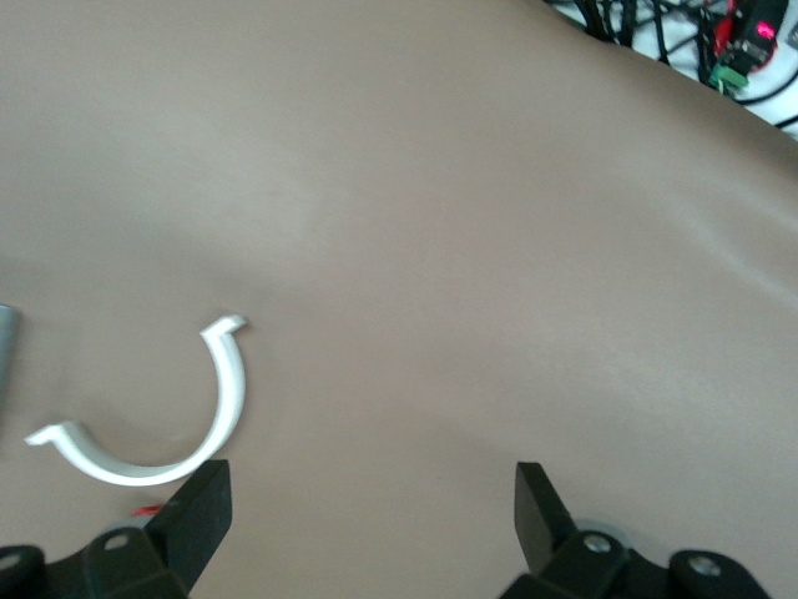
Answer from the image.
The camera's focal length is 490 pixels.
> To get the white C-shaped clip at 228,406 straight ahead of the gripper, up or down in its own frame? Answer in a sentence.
Move the gripper down.
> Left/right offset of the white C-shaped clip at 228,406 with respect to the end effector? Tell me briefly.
13 centimetres left, more or less.
